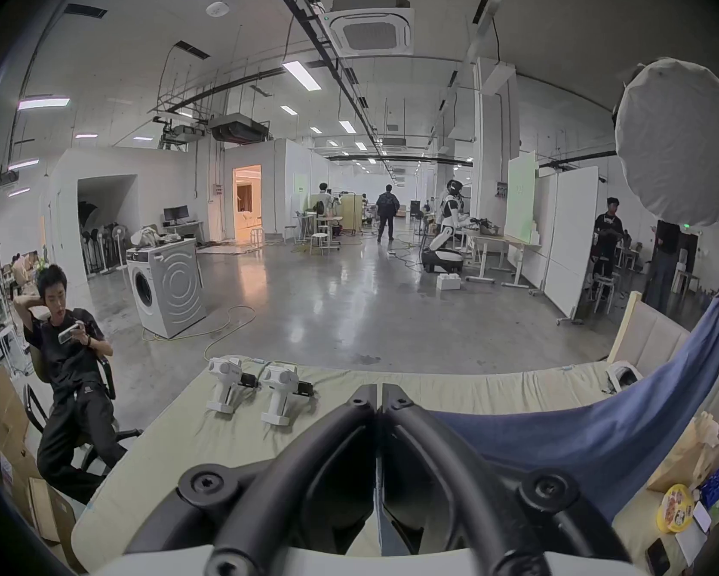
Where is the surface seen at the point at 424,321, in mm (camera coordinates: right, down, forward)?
(650, 342, 2374)

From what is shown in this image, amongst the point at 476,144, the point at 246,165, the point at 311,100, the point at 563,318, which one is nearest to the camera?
the point at 563,318

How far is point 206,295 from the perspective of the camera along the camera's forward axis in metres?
2.908

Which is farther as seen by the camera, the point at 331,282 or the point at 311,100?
the point at 311,100

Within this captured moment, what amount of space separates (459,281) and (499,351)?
1.560m

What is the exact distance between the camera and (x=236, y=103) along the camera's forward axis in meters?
4.841

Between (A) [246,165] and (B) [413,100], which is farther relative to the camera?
(A) [246,165]

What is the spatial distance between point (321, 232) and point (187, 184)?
447.0 cm

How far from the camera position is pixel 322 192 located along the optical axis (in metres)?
6.110

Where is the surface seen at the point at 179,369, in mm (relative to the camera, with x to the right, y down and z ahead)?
(-1407, 627, 1507)

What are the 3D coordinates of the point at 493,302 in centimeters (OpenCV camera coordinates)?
(168.6, 19.7, 278.5)

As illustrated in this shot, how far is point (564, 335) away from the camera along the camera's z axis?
1.923 meters

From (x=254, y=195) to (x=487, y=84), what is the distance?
257.49 inches

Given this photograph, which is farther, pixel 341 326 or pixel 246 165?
pixel 246 165

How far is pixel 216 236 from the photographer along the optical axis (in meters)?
6.404

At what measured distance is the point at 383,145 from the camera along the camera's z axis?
6.384 metres

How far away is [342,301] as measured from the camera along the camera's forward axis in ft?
9.490

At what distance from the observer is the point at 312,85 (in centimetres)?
342.0

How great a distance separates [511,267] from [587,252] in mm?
2452

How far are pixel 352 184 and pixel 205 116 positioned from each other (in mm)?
4793

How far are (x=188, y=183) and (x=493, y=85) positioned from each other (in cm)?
789.2

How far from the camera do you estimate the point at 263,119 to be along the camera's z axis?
5.533m

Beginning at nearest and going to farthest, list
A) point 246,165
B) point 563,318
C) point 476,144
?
point 563,318 → point 476,144 → point 246,165
